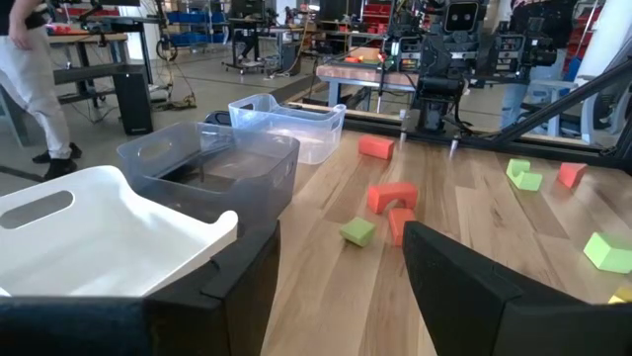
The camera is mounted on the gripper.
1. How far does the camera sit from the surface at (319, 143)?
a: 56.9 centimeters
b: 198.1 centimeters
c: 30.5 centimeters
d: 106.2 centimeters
a
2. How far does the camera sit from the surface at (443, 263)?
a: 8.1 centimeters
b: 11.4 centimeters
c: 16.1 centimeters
a
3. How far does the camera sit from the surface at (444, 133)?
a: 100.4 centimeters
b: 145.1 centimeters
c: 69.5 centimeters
c
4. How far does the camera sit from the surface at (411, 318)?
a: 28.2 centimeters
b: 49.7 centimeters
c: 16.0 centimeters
a
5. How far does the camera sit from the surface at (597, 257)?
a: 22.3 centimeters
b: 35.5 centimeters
b
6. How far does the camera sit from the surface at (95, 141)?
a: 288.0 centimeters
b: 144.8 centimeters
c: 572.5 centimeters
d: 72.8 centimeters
a
